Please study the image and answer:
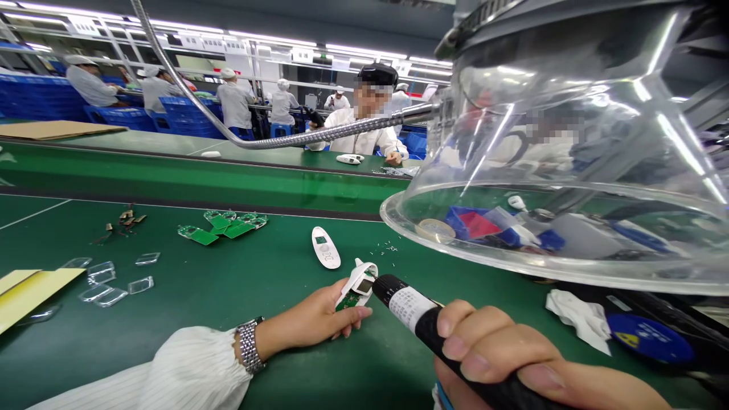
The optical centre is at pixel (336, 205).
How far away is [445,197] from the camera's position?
0.74m

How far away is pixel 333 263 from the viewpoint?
31.2 cm

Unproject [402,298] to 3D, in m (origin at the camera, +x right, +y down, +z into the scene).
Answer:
(0.058, 0.108, 0.156)

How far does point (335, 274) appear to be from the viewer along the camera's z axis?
304 millimetres

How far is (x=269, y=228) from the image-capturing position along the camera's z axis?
381mm

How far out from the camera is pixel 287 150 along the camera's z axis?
96.4 centimetres

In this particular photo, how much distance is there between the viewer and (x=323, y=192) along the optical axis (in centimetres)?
93.1

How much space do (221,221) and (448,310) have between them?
0.41 m

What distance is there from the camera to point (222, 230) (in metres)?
0.35

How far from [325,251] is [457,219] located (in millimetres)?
313

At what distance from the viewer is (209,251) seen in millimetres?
322

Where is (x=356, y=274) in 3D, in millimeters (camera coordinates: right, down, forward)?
(26, 118, 229)

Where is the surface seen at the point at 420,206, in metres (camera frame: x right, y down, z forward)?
(0.345, 0.009, 0.730)

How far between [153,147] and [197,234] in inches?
28.75

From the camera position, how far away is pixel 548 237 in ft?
1.27
